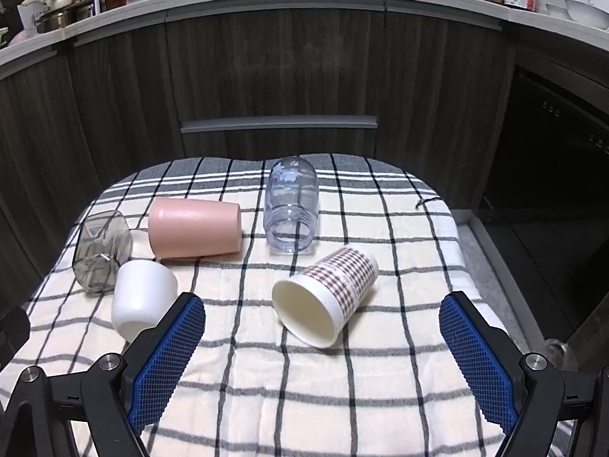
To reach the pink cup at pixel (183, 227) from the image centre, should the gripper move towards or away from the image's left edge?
Towards.
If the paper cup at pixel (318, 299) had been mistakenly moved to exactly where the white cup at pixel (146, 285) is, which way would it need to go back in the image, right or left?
Right.
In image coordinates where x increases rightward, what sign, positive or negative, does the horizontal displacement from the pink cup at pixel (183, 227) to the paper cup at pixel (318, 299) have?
Positive.
